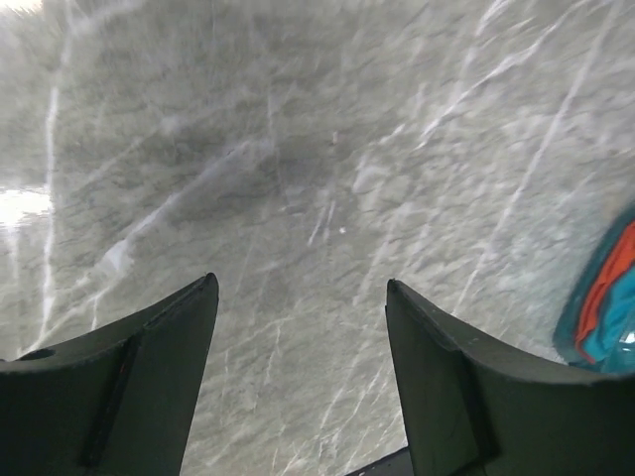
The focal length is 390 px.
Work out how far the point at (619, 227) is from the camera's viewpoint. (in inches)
15.2 inches
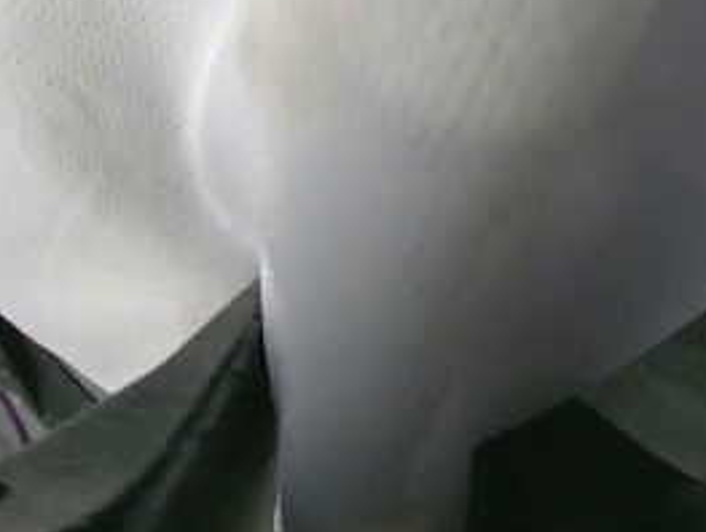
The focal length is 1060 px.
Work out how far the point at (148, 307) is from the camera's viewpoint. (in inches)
6.6 inches
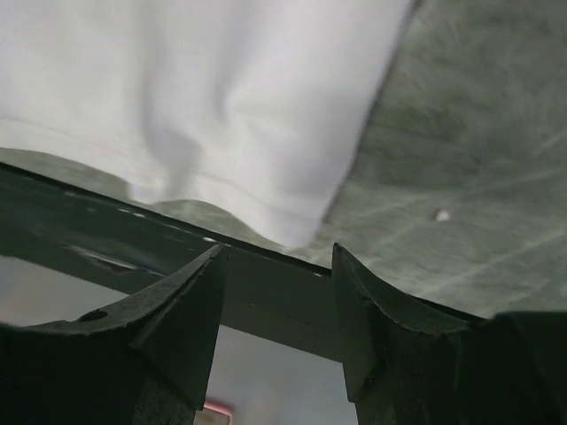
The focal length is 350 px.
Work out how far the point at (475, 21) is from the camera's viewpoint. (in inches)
4.8 inches
